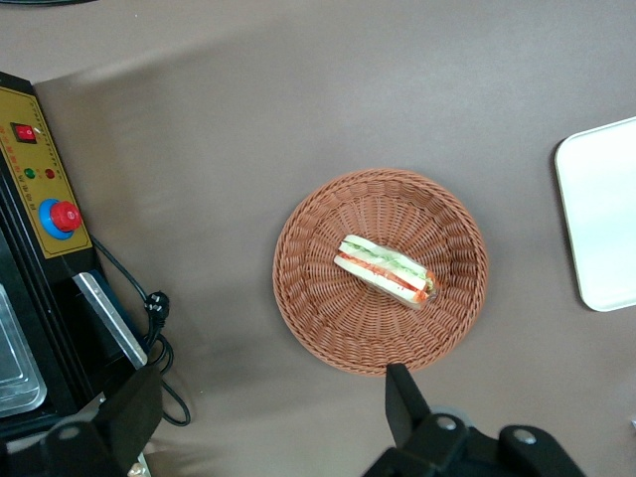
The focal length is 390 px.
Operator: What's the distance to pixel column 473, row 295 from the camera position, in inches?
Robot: 20.9 inches
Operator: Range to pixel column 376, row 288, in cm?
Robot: 56.7 centimeters
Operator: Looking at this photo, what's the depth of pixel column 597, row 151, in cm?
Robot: 53.6 centimeters
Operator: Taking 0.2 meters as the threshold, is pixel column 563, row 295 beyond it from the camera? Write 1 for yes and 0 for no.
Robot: 1
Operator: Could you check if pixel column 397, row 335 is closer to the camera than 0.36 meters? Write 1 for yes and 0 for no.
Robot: 0
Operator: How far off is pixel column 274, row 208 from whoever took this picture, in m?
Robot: 0.579 meters
